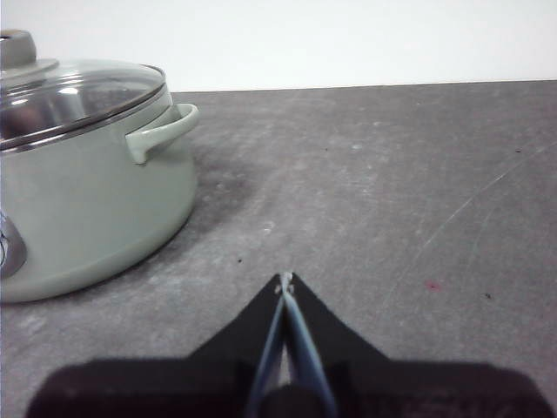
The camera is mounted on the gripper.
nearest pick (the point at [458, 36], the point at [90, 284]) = the point at [90, 284]
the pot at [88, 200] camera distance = 29 cm
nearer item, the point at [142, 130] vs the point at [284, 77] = the point at [142, 130]
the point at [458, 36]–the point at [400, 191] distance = 40 cm
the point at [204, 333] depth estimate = 28 cm
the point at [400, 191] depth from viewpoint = 41 cm
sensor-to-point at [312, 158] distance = 51 cm
